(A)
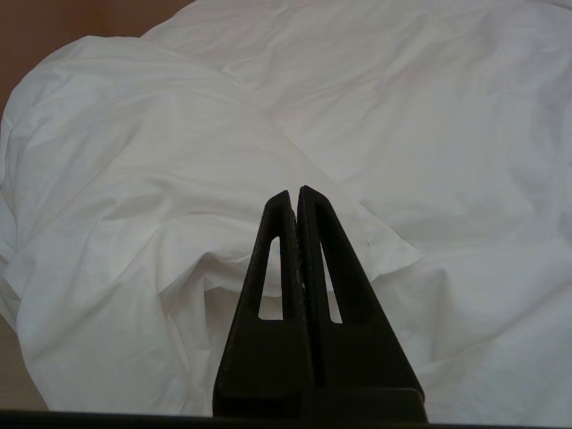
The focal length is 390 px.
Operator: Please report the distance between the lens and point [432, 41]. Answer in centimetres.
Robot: 60.5 cm.
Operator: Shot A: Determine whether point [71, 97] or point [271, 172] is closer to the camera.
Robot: Point [271, 172].
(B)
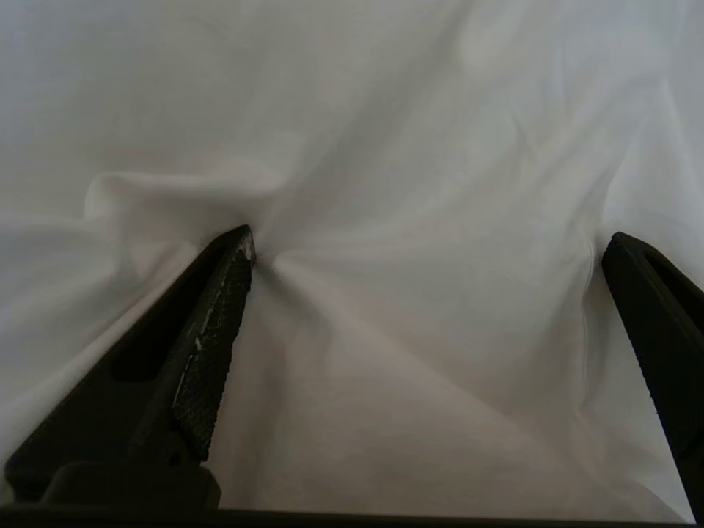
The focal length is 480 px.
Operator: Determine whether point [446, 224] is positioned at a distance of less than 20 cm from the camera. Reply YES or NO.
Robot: YES.
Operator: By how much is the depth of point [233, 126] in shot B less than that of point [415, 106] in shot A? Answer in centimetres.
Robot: 27.1 cm.
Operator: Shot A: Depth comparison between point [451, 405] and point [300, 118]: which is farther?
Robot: Point [300, 118].
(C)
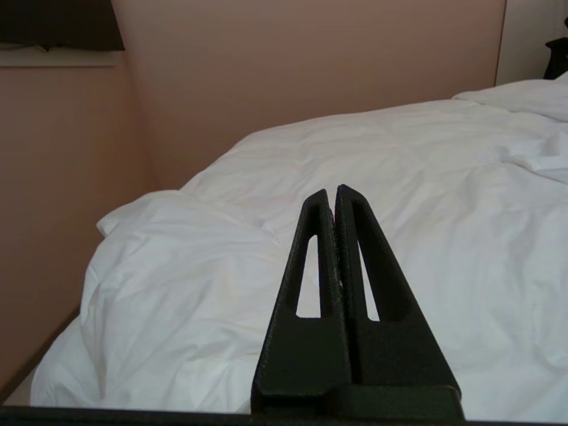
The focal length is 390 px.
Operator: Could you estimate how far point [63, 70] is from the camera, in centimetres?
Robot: 188.2 cm.
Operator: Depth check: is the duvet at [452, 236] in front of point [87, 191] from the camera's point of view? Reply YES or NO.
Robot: YES.
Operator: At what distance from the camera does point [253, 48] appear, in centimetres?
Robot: 243.4 cm.
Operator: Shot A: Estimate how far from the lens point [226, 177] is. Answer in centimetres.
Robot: 27.7 cm.
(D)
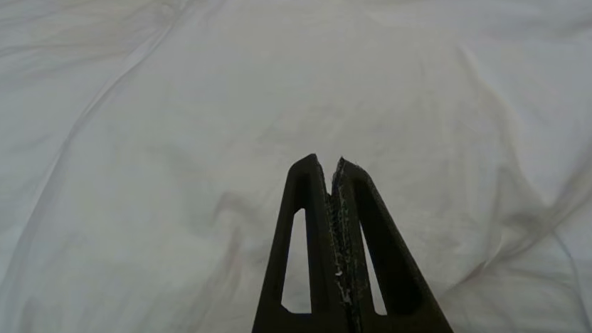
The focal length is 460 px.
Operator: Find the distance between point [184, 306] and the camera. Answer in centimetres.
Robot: 25.0 cm.
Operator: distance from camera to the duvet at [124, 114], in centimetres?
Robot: 28.8 cm.
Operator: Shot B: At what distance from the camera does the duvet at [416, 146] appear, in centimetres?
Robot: 14.2 cm.
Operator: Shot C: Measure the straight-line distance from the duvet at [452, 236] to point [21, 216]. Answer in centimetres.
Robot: 155.9 cm.
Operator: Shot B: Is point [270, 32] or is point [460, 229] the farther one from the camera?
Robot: Point [270, 32].
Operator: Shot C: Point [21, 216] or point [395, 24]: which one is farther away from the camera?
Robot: Point [395, 24].
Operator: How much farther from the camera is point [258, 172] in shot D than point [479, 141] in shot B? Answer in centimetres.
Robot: 12.0 cm.
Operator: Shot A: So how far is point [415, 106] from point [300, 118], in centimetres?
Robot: 12.3 cm.
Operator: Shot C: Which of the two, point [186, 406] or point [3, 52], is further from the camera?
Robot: Point [3, 52].
